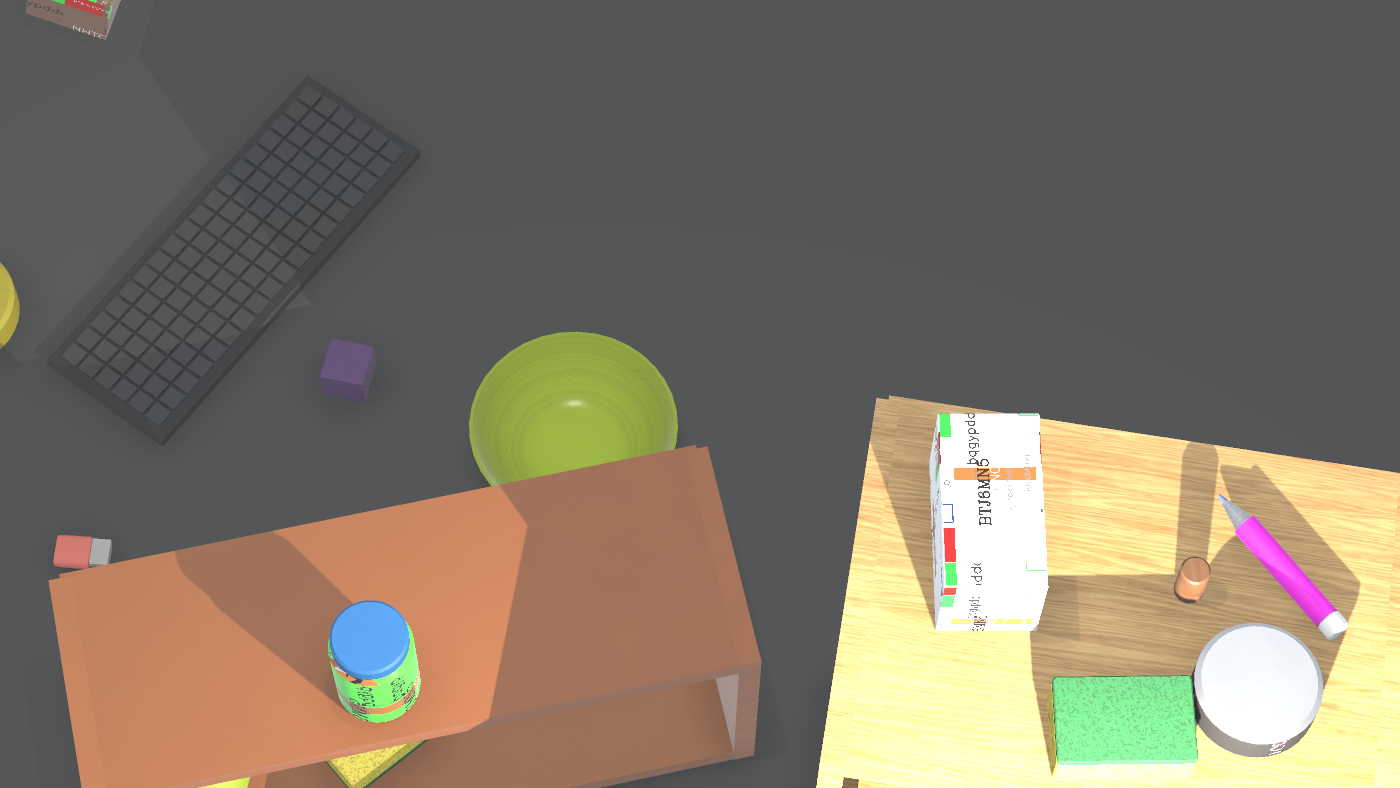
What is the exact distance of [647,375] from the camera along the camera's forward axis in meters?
2.951

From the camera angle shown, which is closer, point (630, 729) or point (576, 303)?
point (630, 729)

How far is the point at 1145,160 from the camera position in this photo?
10.161 feet

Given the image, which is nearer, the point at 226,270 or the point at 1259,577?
the point at 1259,577

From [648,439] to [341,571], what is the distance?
0.374 m

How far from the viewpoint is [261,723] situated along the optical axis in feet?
8.620

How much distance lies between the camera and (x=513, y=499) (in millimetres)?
2709

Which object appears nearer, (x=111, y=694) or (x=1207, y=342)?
(x=111, y=694)

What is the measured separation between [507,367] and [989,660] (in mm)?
771

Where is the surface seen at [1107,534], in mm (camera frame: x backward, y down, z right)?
(-2339, 96, 278)

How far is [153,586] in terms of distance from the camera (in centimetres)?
267.4

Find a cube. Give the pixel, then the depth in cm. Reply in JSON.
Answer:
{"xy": [348, 370], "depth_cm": 295.7}

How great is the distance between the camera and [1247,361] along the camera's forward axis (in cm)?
301.3

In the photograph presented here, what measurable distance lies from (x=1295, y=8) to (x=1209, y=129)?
155 millimetres

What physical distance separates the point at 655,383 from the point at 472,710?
1.390 ft

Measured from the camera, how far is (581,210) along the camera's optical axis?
306.9cm

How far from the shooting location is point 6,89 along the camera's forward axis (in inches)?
122.60

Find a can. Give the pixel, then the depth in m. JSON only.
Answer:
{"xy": [1256, 690], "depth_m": 2.255}

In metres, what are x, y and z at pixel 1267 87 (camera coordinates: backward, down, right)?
(-3.131, -0.279, 0.517)
